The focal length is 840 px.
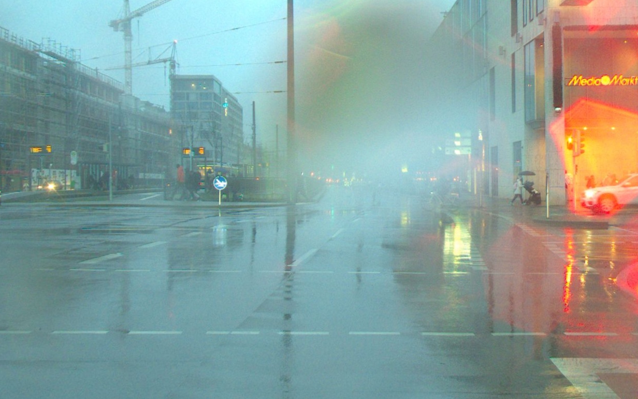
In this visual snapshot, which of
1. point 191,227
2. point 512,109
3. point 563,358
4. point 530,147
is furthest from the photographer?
point 512,109

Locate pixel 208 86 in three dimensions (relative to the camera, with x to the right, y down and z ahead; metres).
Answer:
(-5.12, -5.03, 39.38)

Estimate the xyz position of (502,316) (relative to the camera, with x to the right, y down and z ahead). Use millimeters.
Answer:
(12282, 7468, 55466)

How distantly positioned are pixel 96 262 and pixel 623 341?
30.3 feet

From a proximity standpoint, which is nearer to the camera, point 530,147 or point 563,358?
point 563,358

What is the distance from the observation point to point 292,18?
4582 centimetres

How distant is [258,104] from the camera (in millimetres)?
39807

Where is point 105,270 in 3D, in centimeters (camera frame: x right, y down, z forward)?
(-319, 101, 1296)

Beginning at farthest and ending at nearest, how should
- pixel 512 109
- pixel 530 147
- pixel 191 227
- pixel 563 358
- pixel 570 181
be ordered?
pixel 512 109, pixel 530 147, pixel 570 181, pixel 191 227, pixel 563 358

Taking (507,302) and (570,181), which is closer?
(570,181)

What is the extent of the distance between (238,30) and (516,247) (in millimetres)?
23262

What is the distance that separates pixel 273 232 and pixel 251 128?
4788 millimetres

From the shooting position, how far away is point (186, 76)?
3931cm

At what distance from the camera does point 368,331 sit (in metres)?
8.09

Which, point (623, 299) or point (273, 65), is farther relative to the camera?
point (273, 65)

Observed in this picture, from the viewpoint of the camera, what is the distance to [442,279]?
56.5 m

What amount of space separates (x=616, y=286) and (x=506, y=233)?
4523 centimetres

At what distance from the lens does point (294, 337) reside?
789 cm

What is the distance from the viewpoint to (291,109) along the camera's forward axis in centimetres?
4588

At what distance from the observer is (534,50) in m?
47.6

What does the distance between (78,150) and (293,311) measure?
76.3 metres

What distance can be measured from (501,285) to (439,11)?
59.6ft

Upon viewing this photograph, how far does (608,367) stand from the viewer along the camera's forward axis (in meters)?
6.70
